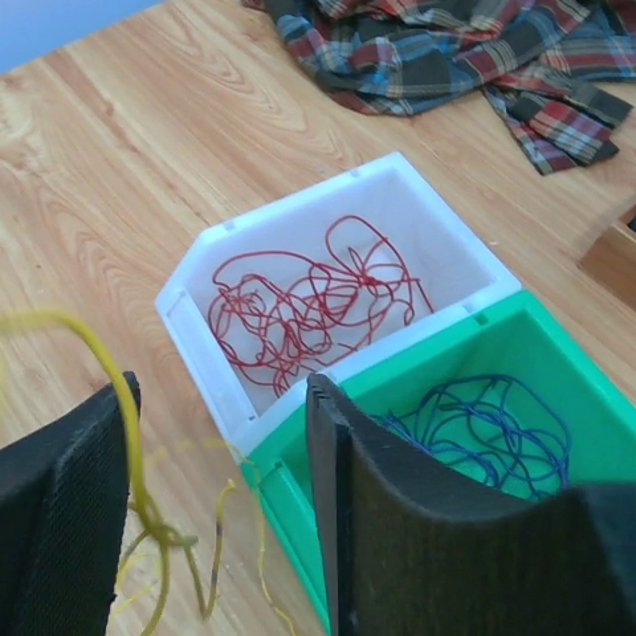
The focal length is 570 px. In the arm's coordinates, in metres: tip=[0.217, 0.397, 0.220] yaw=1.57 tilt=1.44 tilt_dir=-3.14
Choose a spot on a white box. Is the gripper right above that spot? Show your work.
White box: pixel (382, 192)
Spot straight below the gripper: (241, 545)
Offset right in the picture ≈ 0.091 m
Offset up in the picture ≈ 0.202 m
Picture right, in the arm's axes = (cos(yaw), sin(yaw)) = (cos(1.57), sin(1.57)) = (0.001, 1.000)
Picture up, in the arm's axes = (-sin(yaw), cos(yaw)) = (-1.000, 0.001)
Move = offset right * picture right + offset up * picture up = 0.091 * (0.001, 1.000) + 0.202 * (-1.000, 0.001) = (-0.202, 0.091) m
Target = tip + move = (0.217, 0.397) + (-0.202, 0.091) = (0.015, 0.488) m
Length of the move = sqrt((-0.202)^2 + 0.091^2) = 0.222 m
Lined up (within 0.02 m)? 0.222 >= 0.02, so no
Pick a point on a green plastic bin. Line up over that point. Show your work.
Green plastic bin: pixel (510, 341)
Spot straight below the gripper: (241, 545)
Offset right in the picture ≈ 0.153 m
Offset up in the picture ≈ 0.097 m
Picture right, in the arm's axes = (cos(yaw), sin(yaw)) = (cos(1.57), sin(1.57)) = (0.001, 1.000)
Picture up, in the arm's axes = (-sin(yaw), cos(yaw)) = (-1.000, 0.001)
Move = offset right * picture right + offset up * picture up = 0.153 * (0.001, 1.000) + 0.097 * (-1.000, 0.001) = (-0.097, 0.153) m
Target = tip + move = (0.217, 0.397) + (-0.097, 0.153) = (0.120, 0.550) m
Length of the move = sqrt((-0.097)^2 + 0.153^2) = 0.181 m
Lined up to begin with (within 0.02 m)? 0.181 >= 0.02, so no
